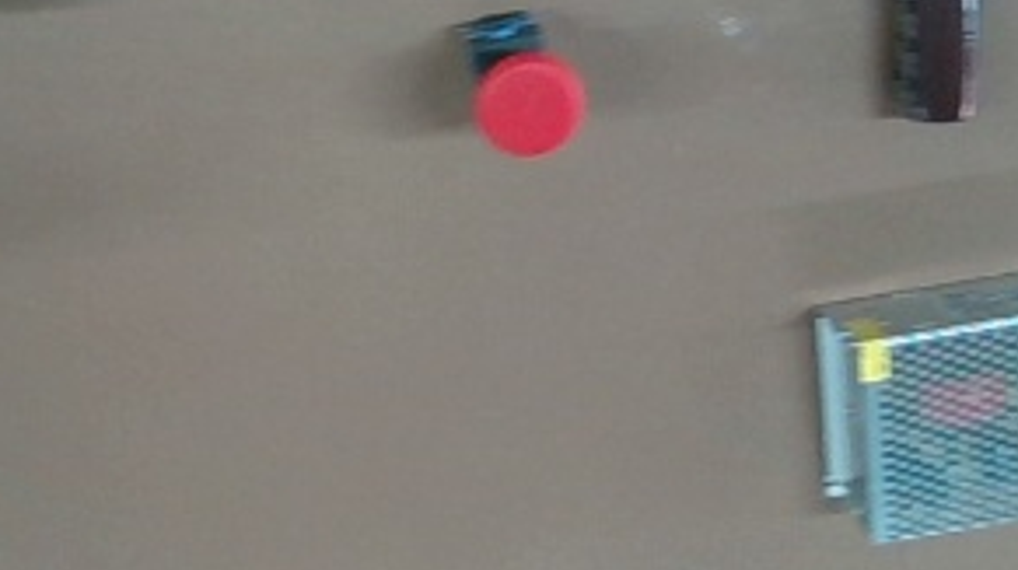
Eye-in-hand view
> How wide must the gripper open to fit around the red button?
The red button: about 4.0cm.
